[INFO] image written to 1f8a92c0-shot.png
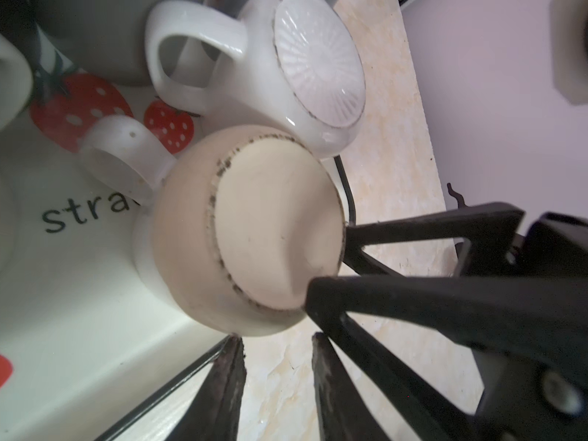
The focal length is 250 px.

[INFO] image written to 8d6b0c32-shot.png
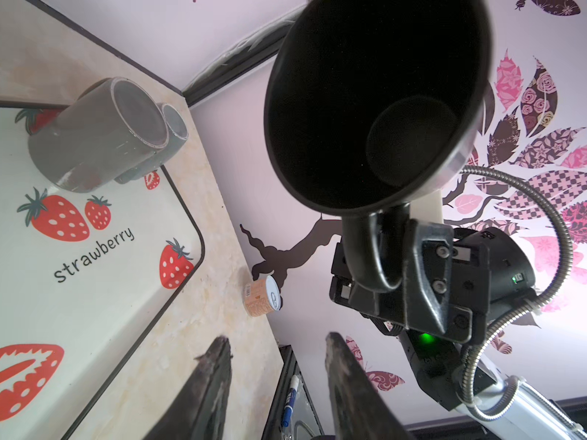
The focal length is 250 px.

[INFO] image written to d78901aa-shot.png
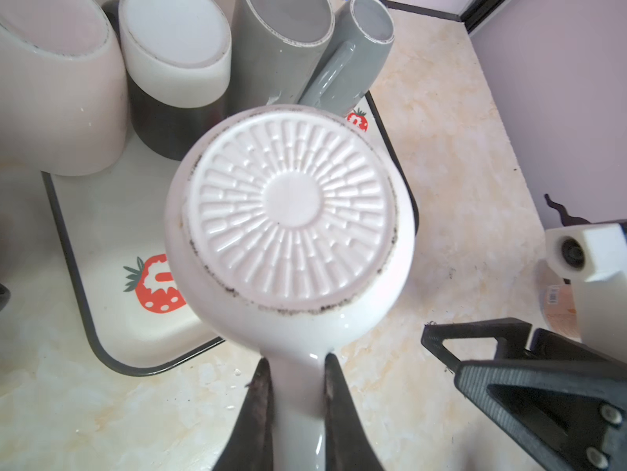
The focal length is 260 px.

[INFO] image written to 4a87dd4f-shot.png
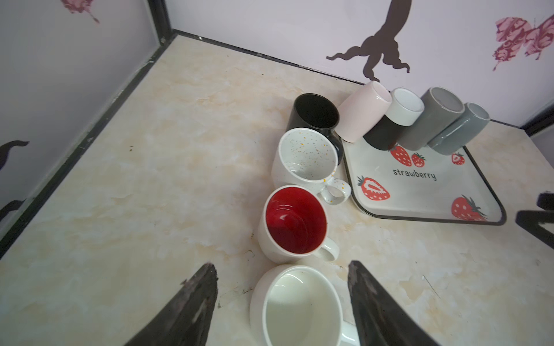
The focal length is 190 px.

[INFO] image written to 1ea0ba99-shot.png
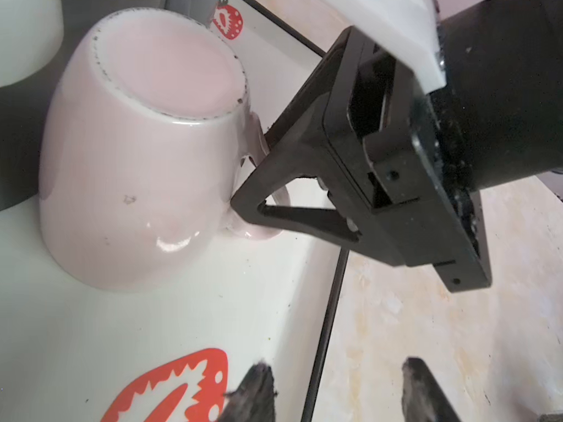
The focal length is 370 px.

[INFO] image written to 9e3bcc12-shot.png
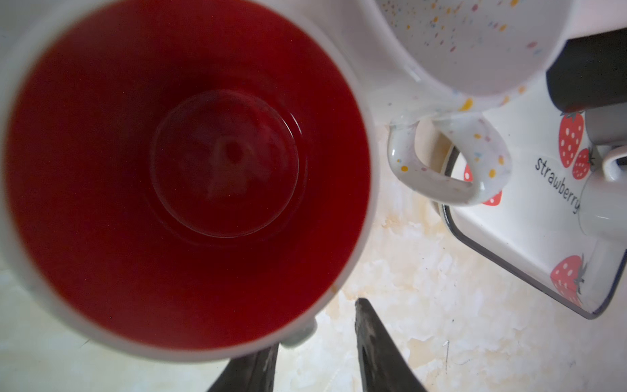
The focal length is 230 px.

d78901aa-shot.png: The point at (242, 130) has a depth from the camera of 0.09 m.
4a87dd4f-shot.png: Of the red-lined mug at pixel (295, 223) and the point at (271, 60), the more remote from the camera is the point at (271, 60).
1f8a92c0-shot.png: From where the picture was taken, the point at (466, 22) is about 0.46 m away.
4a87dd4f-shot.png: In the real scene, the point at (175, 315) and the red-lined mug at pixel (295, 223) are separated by 0.26 m, point to point.
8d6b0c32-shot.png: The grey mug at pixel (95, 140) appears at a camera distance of 0.23 m.
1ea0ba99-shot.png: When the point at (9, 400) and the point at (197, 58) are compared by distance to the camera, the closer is the point at (197, 58).
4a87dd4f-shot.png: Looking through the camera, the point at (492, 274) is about 0.34 m away.
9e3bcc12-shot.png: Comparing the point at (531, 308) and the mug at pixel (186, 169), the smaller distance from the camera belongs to the mug at pixel (186, 169).
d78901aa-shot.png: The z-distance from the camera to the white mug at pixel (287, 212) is 0.09 m.
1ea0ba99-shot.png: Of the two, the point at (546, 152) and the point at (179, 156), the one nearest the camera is the point at (546, 152).
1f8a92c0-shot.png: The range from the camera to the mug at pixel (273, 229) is 0.09 m.
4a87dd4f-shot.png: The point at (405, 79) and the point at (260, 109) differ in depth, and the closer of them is the point at (260, 109).
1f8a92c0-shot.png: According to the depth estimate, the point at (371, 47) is 0.36 m from the camera.
